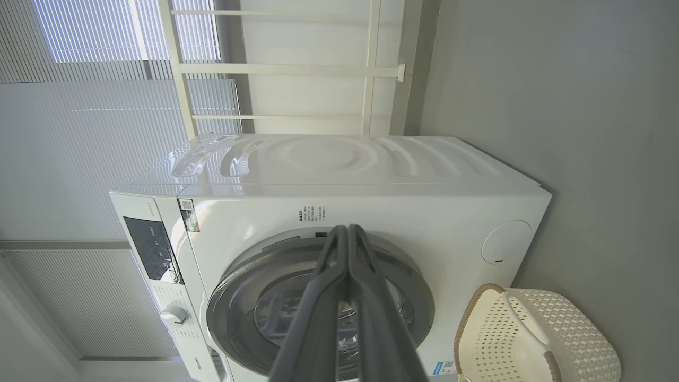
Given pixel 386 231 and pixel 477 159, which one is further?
pixel 477 159

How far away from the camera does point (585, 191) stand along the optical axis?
1.362ft

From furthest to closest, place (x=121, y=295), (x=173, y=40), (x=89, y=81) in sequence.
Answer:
(x=121, y=295), (x=89, y=81), (x=173, y=40)

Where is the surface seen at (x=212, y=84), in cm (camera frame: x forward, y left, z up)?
(105.9, 51.4, 42.7)

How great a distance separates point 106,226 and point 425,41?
1759 mm

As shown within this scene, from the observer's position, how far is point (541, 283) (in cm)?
50.5

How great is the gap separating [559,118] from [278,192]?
0.520m

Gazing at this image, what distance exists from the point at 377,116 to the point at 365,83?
0.187m

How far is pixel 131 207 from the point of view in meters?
0.425

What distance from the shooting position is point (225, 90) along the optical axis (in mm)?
1075

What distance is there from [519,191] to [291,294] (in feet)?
1.524

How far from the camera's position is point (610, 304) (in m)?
0.372

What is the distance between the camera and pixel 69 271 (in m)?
1.434

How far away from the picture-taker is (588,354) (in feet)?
1.116

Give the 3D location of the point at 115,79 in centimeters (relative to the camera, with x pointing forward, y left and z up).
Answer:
(104.7, 92.5, 45.1)

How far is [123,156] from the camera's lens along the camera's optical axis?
1.182 m

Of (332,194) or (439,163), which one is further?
(439,163)

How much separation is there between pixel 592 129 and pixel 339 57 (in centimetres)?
87.9

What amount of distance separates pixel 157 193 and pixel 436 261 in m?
0.508

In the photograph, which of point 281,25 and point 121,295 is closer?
point 281,25

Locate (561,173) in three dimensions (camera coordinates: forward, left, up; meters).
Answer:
(0.461, -0.407, 0.026)

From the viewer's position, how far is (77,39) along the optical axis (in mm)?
975

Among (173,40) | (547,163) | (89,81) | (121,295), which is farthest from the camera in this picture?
(121,295)
